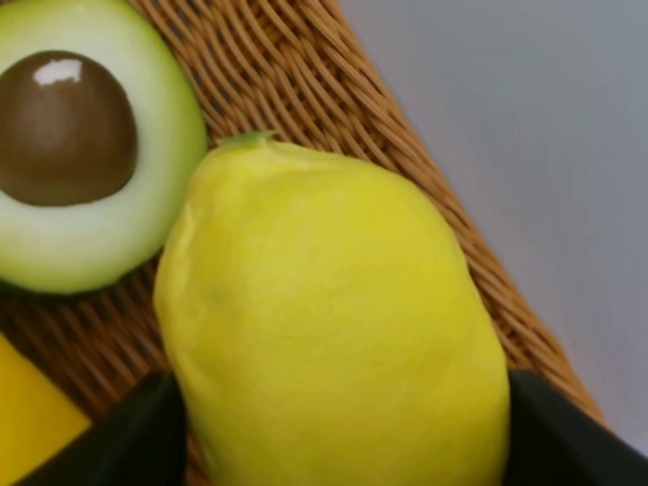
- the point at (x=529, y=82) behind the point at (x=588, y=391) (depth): 3.2 inches
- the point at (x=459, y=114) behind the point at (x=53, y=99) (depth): 2.5 inches
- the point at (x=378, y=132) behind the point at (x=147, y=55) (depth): 1.0 inches
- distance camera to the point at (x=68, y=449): 3.9 inches
